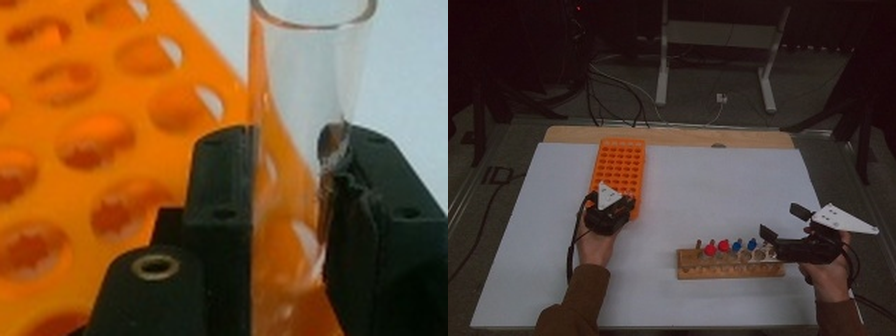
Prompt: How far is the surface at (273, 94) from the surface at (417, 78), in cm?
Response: 16.0 centimeters

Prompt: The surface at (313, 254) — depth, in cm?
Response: 9.0 centimeters

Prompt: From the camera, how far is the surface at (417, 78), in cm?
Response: 21.7 centimeters

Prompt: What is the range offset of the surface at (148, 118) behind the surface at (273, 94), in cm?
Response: 6.2 centimeters

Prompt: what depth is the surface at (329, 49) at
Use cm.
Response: 6.9 centimeters

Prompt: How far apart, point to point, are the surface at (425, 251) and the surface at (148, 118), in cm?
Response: 7.9 centimeters

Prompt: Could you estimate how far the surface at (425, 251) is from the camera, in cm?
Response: 7.5 centimeters

